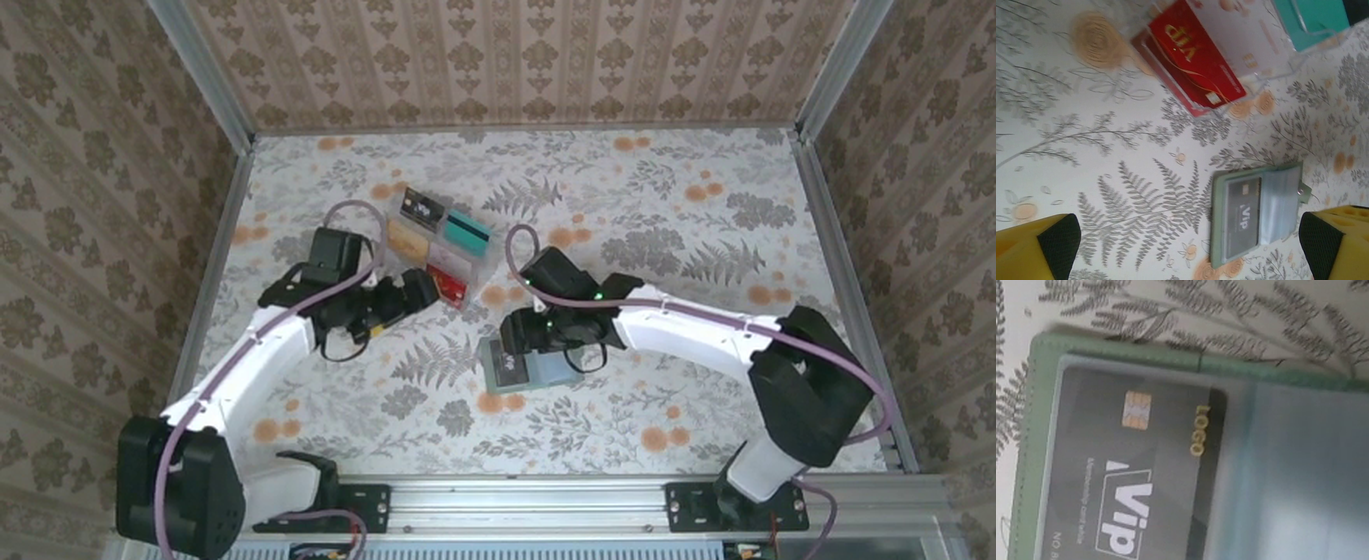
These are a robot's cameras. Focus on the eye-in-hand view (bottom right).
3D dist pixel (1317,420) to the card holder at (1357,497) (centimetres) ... 2.3
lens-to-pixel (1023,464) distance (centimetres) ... 17.5
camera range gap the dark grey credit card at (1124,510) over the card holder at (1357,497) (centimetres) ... 2.1
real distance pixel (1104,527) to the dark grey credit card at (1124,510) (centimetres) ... 1.0
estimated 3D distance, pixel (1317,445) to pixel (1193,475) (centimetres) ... 3.7
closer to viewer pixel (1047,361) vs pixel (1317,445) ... pixel (1317,445)
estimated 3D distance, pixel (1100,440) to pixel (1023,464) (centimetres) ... 3.4
